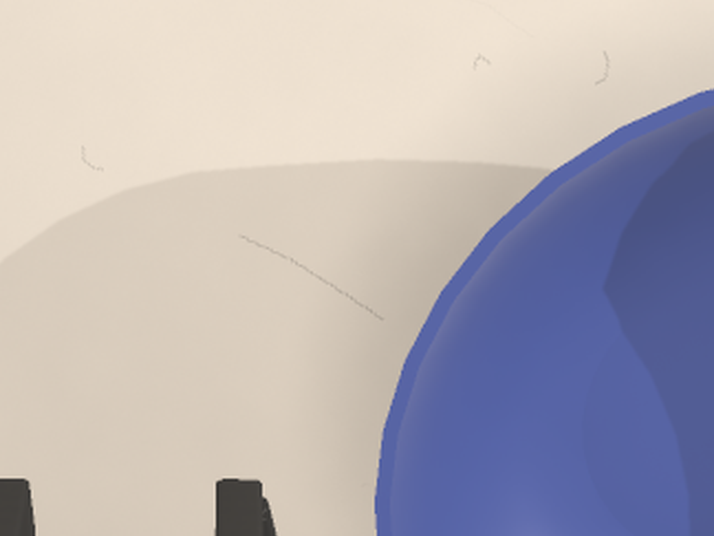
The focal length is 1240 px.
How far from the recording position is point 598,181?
0.817 ft

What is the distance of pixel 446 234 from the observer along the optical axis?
0.284m

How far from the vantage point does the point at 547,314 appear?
0.278m

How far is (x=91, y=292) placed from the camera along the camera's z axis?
0.932ft

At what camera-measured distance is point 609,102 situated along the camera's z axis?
0.278 m

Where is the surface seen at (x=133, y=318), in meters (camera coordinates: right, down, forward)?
(-0.052, 0.012, 0.286)

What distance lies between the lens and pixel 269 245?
11.15 inches

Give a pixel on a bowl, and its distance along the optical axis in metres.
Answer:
(690, 453), 0.294 metres

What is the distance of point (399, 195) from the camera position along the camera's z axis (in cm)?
28.2

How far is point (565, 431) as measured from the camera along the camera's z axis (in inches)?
11.46

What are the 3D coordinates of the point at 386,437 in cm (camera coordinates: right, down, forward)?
(0.6, 3.3, 24.1)
